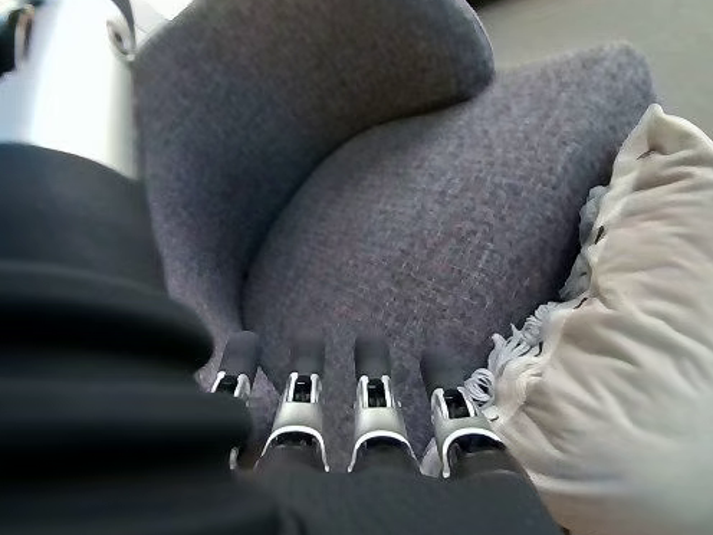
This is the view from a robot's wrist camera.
For the cushion at (659,364) versus the surface at (567,89), closer to the camera is the cushion at (659,364).
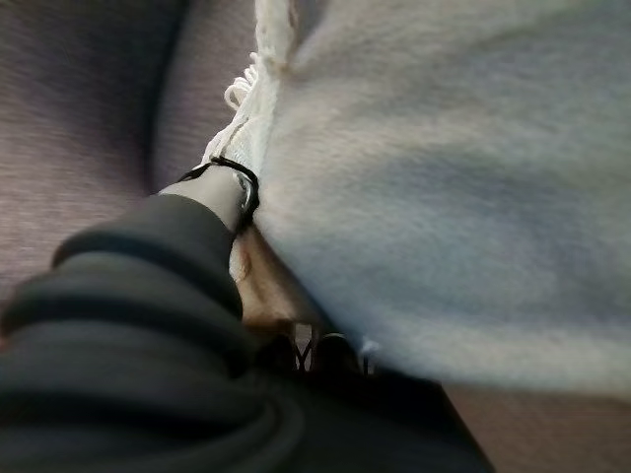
For the surface at (62,375) versus the surface at (245,146), closer to the camera is the surface at (62,375).
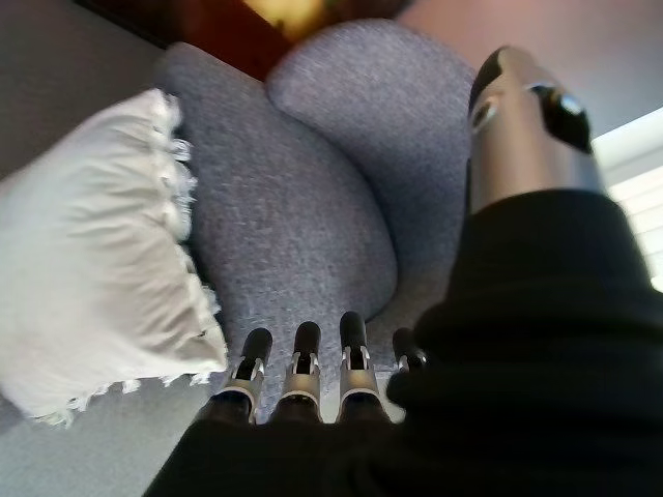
For the surface at (394,194) versus the cushion at (93,280), closer to the camera is the cushion at (93,280).
